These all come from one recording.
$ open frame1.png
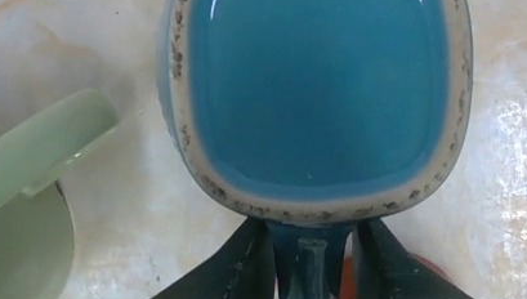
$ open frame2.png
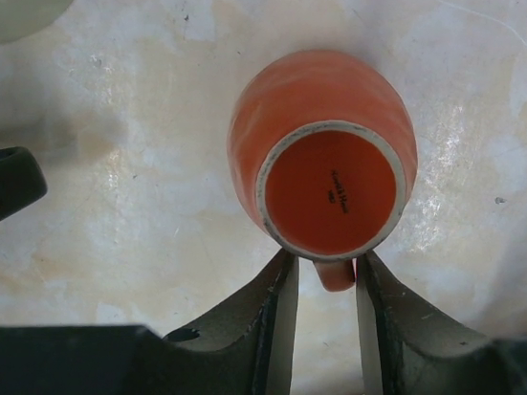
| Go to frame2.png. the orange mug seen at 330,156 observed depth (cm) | 10.7 |
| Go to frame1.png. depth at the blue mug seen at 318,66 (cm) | 9.3 |
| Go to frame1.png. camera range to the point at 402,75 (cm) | 9.3 |
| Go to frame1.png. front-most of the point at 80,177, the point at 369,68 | point at 369,68 |
